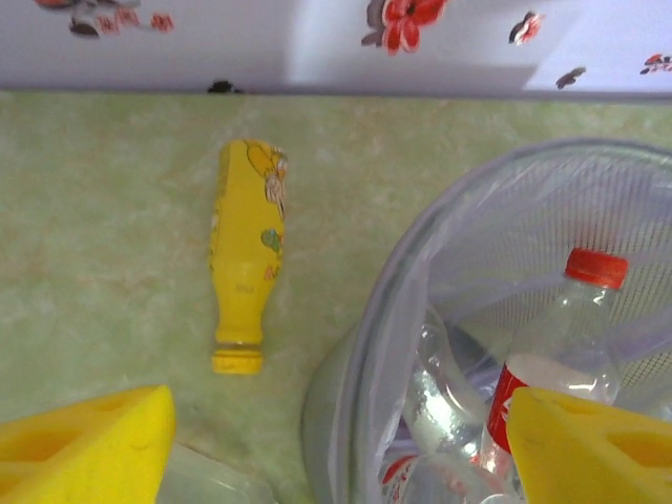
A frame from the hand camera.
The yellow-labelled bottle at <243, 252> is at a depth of 35 centimeters.
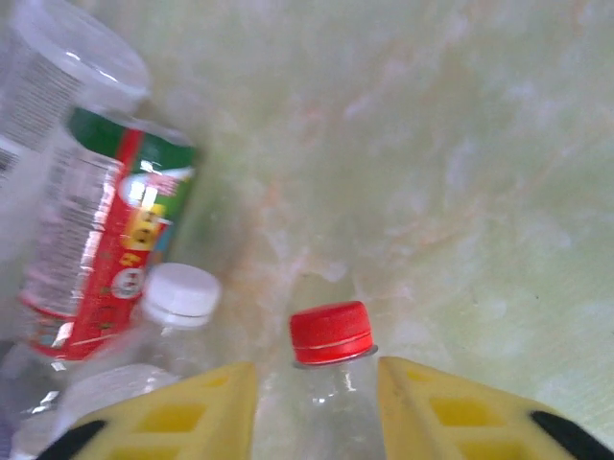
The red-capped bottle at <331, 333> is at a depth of 13 centimeters.
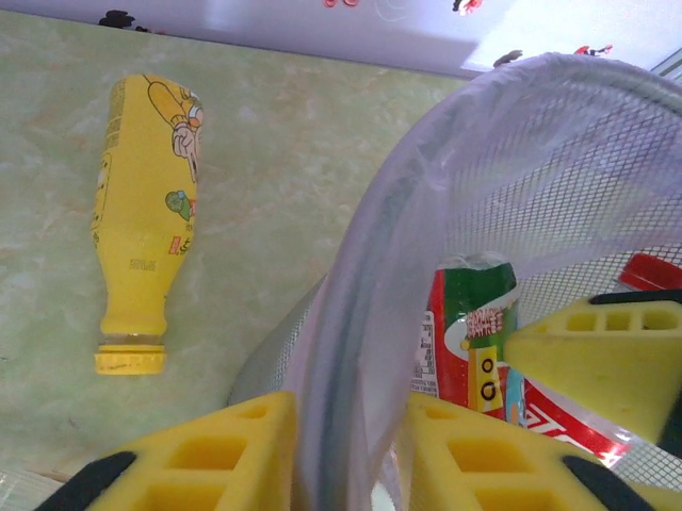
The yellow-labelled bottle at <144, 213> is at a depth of 28 centimeters.
